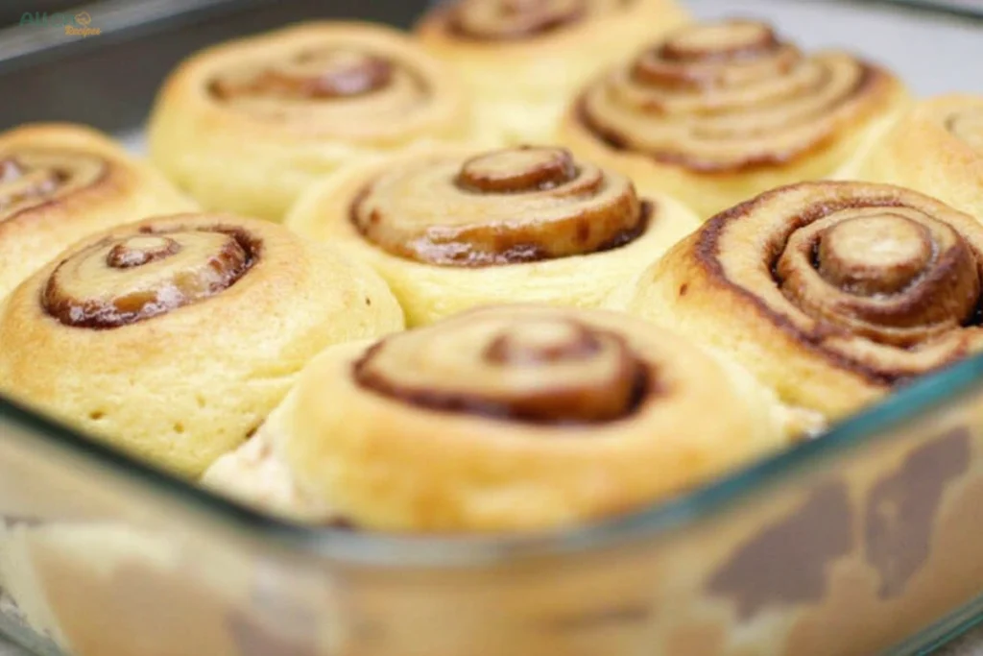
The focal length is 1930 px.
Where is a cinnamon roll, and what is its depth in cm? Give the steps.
Pixel: (507, 424)
Endpoints: (212, 467), (771, 400)
Apparent size = √((771 - 212)² + (467 - 400)²) = 563 px
Real size ≈ 8.7 cm
Depth = focal length × real size / apparent size = 1930 × 8.7 / 563 = 29.8 cm
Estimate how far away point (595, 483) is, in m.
0.289
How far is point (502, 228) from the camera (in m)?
0.365
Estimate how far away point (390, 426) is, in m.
0.296
